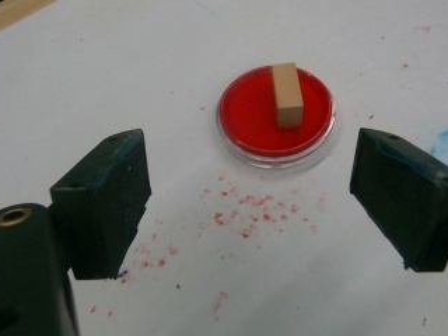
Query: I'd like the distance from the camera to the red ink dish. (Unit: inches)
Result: 7.5 inches
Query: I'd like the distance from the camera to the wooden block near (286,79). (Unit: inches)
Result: 7.3 inches
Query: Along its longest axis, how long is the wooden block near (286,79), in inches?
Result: 1.6 inches
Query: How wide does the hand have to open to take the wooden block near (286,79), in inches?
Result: 0.6 inches
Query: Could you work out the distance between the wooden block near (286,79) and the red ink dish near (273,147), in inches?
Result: 1.7 inches
